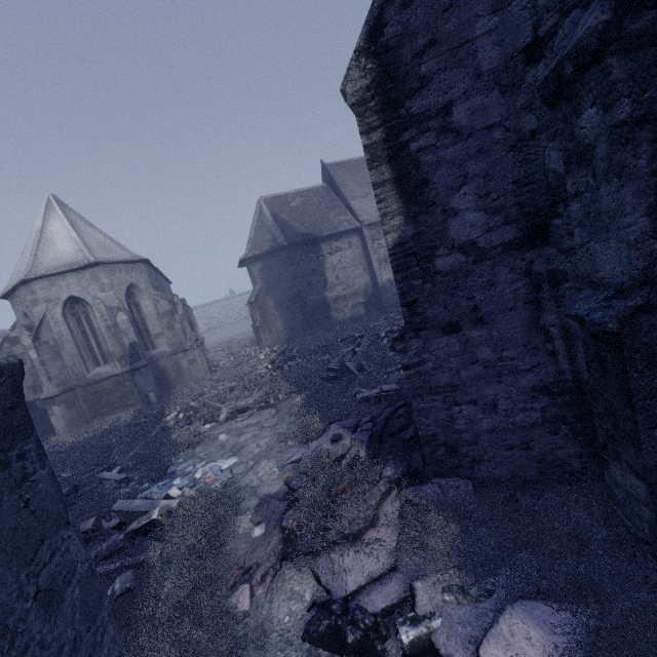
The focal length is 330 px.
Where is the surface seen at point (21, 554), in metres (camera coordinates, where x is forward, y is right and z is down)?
(2.40, -2.25, 1.65)

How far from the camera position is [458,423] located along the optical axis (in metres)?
3.77

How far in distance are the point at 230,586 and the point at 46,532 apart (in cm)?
212

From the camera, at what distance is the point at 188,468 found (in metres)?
7.73

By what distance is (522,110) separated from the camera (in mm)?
2928

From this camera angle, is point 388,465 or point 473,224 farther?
point 388,465

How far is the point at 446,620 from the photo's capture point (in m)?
2.67

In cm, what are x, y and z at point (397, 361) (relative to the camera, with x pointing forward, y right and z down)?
(1059, 223, 108)

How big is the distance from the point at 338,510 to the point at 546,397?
2.71 meters

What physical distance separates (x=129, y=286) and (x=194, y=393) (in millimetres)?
6905

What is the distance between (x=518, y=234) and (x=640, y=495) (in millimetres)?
2393

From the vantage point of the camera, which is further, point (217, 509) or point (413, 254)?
point (217, 509)

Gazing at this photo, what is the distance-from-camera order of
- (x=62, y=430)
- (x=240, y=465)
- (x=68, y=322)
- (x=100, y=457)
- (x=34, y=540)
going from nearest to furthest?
(x=34, y=540) < (x=240, y=465) < (x=100, y=457) < (x=62, y=430) < (x=68, y=322)

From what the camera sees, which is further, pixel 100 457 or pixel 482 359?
pixel 100 457

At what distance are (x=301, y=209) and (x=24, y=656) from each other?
2619 cm

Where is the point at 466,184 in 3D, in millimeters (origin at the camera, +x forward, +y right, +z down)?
(3258, 1369, -1430)

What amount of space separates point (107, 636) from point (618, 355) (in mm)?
4796

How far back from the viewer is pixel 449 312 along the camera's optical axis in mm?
3545

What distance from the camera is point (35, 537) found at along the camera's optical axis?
257 cm

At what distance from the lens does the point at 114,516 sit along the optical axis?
505 centimetres

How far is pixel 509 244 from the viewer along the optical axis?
3.26 m

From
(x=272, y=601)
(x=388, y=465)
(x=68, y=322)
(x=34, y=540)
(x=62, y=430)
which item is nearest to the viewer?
(x=34, y=540)

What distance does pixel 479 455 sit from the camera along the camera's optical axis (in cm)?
377
